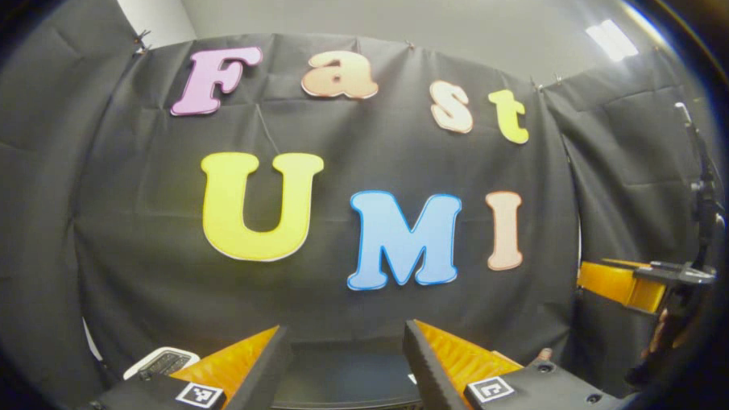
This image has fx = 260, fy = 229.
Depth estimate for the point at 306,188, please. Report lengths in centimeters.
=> Close to 68.7 centimeters.
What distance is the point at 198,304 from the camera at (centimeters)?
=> That's 56.0 centimeters.
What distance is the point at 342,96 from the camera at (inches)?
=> 29.8 inches or so.
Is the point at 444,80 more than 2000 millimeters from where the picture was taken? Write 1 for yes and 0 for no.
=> 0
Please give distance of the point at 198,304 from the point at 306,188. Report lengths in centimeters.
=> Around 49.2 centimeters, point to point.
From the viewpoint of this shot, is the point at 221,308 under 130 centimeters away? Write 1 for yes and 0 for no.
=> 1
